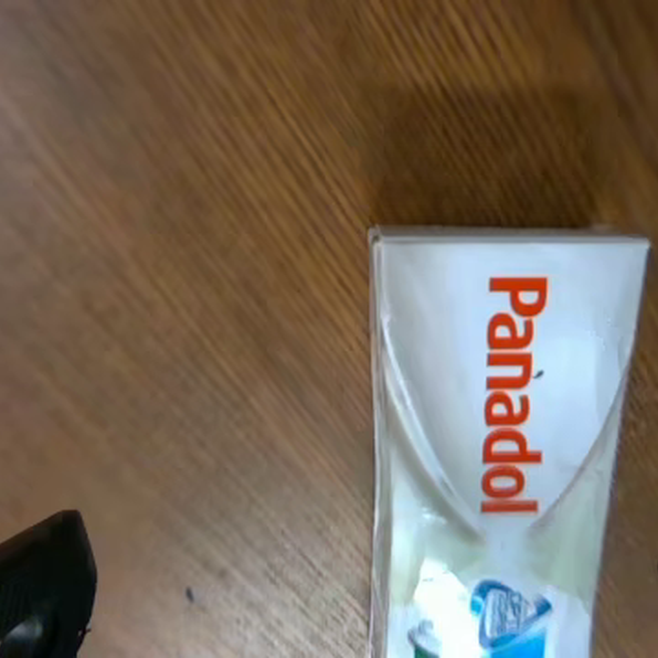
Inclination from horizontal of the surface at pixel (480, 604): 3°
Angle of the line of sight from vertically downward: 17°
